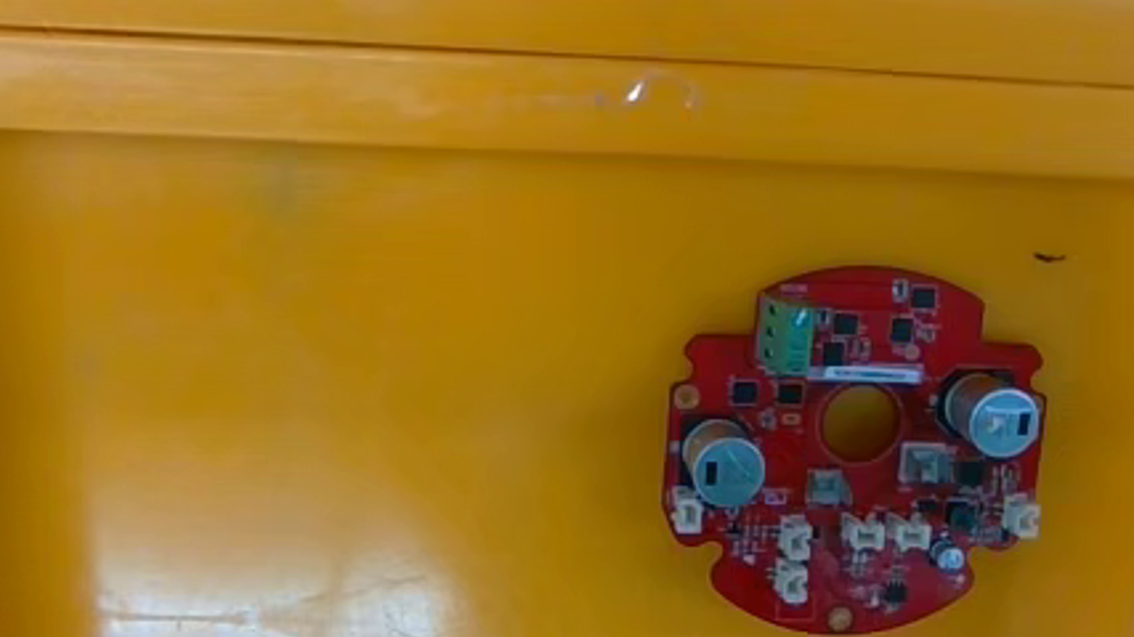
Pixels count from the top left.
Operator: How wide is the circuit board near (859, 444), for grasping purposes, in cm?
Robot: My estimate is 9.0 centimeters.
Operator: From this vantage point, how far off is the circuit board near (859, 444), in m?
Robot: It's about 0.252 meters away.
